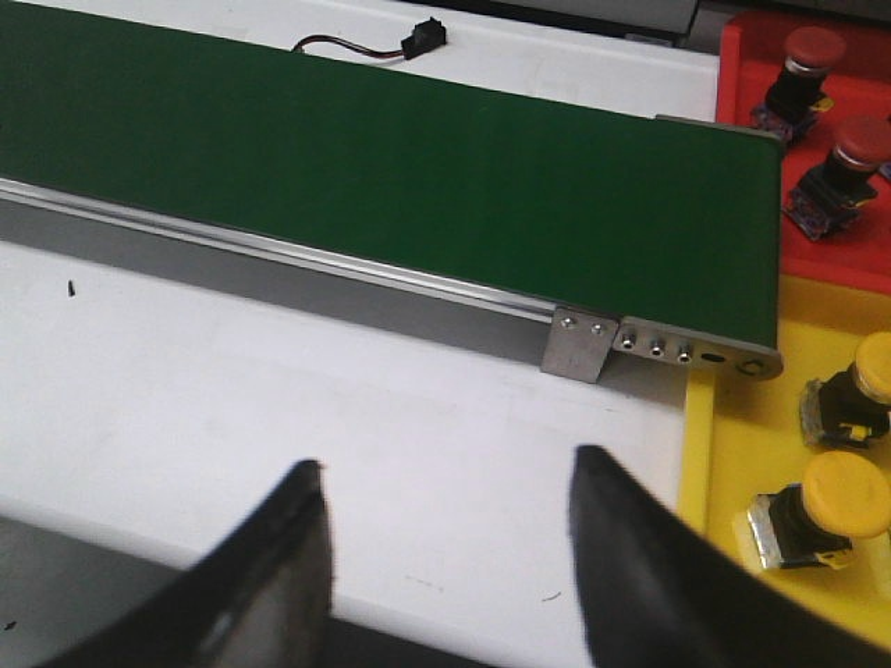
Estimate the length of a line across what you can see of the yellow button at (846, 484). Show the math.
Actual size ≈ 3.5 cm
Endpoints: (846, 452), (846, 535)
Size in the image = 535 - 452 = 83 px
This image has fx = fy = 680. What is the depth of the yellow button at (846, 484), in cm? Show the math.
Depth = focal length * actual size / size in the image = 680 * 3.5 / 83 = 28.7 cm
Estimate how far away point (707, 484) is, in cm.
34.7
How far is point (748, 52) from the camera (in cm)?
55.0
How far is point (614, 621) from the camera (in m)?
0.093
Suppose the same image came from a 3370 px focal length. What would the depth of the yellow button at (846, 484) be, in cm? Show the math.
Depth = focal length * actual size / size in the image = 3370 * 3.5 / 83 = 142.1 cm
